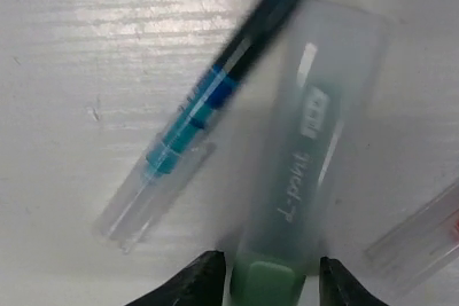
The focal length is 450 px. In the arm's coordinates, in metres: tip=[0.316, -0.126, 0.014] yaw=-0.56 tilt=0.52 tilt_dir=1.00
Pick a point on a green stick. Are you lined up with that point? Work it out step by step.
Green stick: at (304, 165)
Spot straight below the gripper: (268, 265)
Error right in the image ≈ 0.012 m
Error up in the image ≈ 0.034 m
Image right, in the arm's axes = (cos(yaw), sin(yaw)) = (cos(-0.56), sin(-0.56)) = (0.847, -0.531)
Image up, in the arm's axes = (-sin(yaw), cos(yaw)) = (0.531, 0.847)
Move = error right × image right + error up × image up = 0.012 × (0.847, -0.531) + 0.034 × (0.531, 0.847) = (0.028, 0.022) m
Target = tip + move = (0.316, -0.126) + (0.028, 0.022) = (0.344, -0.104) m
Distance to move = √(0.028² + 0.022²) = 0.036 m
Lined up (within 0.02 m)? 0.036 ≥ 0.02, so no
